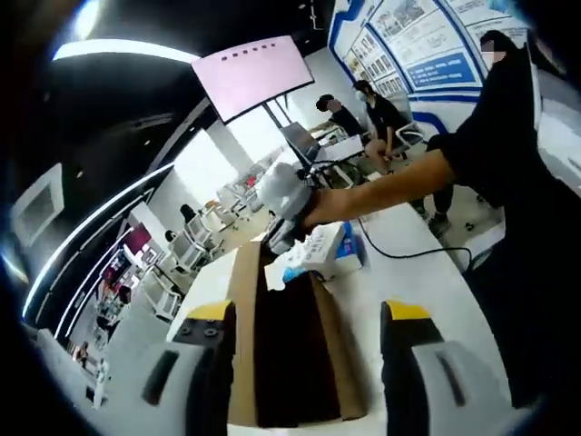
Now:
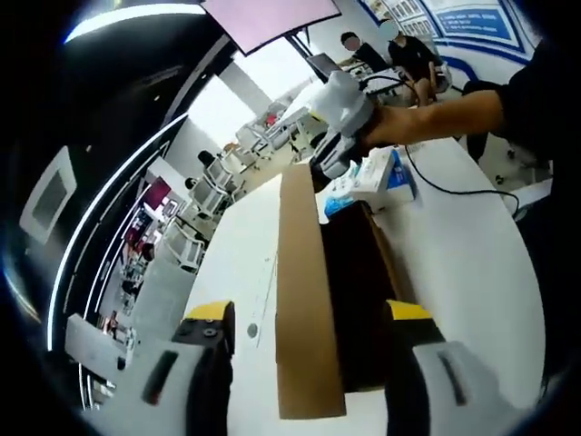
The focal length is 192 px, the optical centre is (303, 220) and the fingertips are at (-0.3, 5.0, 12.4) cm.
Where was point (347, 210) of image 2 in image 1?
[298, 279]
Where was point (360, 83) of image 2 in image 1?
[300, 171]
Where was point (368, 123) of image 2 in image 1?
[306, 208]
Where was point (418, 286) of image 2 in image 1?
[365, 347]
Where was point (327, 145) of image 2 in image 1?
[276, 225]
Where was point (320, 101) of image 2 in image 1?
[264, 193]
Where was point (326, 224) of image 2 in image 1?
[281, 291]
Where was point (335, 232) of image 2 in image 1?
[288, 298]
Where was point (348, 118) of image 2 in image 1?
[287, 205]
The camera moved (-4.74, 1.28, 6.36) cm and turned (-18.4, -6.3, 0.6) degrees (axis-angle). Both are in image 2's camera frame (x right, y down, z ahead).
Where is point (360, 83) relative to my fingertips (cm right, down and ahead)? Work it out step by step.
Match in image 1: (300, 171)
Lens distortion: too large to triangulate
Depth by eye ≈ 19.0 cm
Right of the camera ≈ 7.2 cm
Down from the camera ≈ -17.4 cm
From the fingertips = (right, down, depth) − fingertips = (7.2, -17.4, 19.0) − (-0.3, 5.0, 12.4) = (7.5, -22.4, 6.6) cm
Between the fingers? no
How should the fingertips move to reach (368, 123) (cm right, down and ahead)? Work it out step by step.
Match in image 1: (306, 208)
Lens distortion: too large to triangulate
Depth by eye ≈ 22.4 cm
Right of the camera ≈ 8.6 cm
Down from the camera ≈ -12.9 cm
From the fingertips = (right, down, depth) − fingertips = (8.6, -12.9, 22.4) − (-0.3, 5.0, 12.4) = (8.9, -17.9, 10.0) cm
Between the fingers? no
